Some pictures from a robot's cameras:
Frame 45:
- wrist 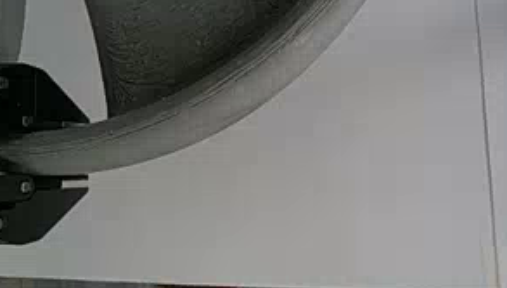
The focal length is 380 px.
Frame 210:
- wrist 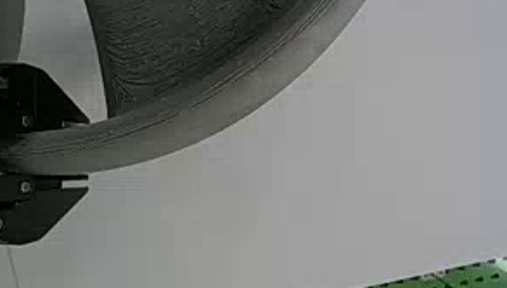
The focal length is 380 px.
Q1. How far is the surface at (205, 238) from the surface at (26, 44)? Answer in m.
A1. 0.249

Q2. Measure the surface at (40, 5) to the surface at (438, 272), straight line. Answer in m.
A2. 1.298

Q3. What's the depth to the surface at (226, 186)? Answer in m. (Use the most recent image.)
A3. 0.342

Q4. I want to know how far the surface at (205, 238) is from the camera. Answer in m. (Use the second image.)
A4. 0.342

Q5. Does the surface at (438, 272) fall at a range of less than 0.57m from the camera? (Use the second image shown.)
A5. no

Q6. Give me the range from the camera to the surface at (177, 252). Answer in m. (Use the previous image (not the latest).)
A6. 0.398

